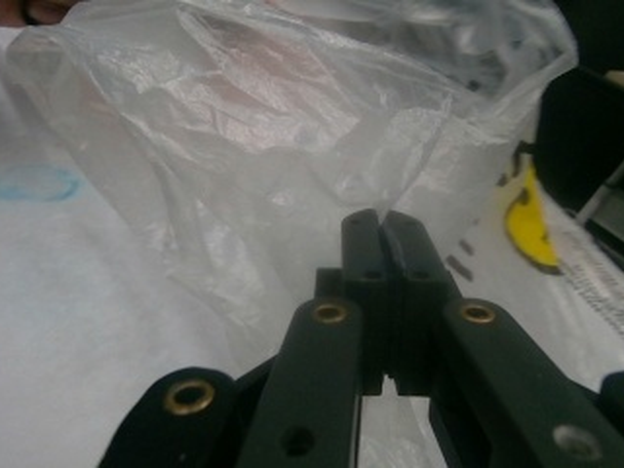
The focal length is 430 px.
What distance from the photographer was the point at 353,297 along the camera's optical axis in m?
0.080

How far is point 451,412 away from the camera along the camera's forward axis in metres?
0.071

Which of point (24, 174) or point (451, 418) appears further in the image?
point (24, 174)

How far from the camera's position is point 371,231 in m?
0.102

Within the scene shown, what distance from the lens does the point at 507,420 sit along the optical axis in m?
0.049

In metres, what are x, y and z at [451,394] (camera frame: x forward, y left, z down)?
(0.070, -0.024, 0.027)

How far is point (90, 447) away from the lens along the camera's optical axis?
195mm

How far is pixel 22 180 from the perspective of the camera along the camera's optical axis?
0.313 m

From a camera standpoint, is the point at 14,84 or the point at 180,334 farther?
the point at 14,84

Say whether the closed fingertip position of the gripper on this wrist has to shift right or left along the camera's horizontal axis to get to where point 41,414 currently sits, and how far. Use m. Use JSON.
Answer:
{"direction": "left", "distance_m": 0.140}

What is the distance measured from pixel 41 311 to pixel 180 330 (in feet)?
0.238

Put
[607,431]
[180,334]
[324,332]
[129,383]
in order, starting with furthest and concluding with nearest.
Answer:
[180,334], [129,383], [324,332], [607,431]

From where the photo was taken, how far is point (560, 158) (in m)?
1.604

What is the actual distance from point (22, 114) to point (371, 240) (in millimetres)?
390

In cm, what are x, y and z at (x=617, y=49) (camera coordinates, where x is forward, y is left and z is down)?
(144.3, -110.6, -66.9)

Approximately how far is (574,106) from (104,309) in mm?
1805

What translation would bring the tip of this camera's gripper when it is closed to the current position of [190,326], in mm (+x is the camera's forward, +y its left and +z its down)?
(142, 88, 48)

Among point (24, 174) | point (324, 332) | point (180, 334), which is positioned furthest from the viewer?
point (24, 174)

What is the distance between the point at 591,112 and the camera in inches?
58.15

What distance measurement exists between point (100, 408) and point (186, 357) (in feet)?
0.150

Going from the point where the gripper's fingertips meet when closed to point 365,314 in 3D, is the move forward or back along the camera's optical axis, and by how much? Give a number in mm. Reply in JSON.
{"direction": "back", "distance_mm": 31}

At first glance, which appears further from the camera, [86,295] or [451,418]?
[86,295]

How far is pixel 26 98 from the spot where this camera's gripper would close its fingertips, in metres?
0.405

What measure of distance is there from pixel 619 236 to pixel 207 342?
5.534 ft

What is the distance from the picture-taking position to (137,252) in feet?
0.943

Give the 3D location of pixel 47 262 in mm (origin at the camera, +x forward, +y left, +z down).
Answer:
(265, 157, 17)

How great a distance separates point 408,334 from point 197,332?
0.197 meters
